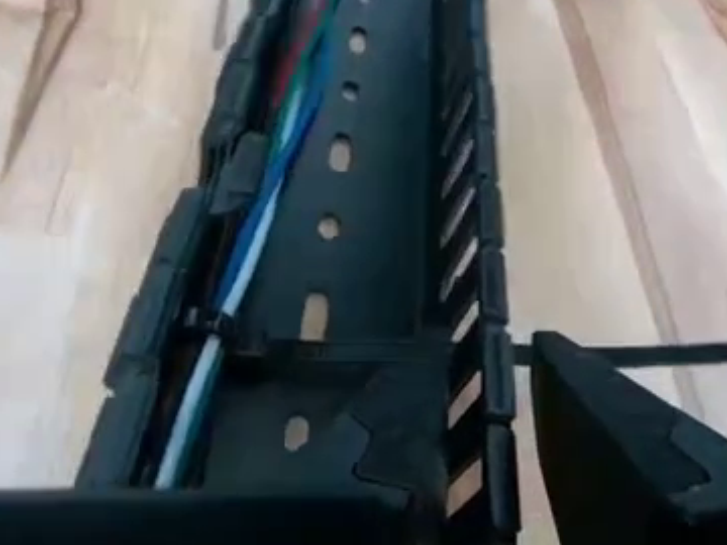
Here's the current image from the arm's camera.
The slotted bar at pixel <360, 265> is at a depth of fourteen centimetres.
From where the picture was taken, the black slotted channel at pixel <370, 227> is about fifteen centimetres away.
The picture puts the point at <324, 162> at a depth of fifteen centimetres.
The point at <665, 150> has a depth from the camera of twenty centimetres.
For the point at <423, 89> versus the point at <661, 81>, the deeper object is the point at <661, 81>.
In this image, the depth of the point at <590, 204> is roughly seventeen centimetres.
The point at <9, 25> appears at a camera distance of sixteen centimetres.
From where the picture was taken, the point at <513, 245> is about sixteen centimetres away.
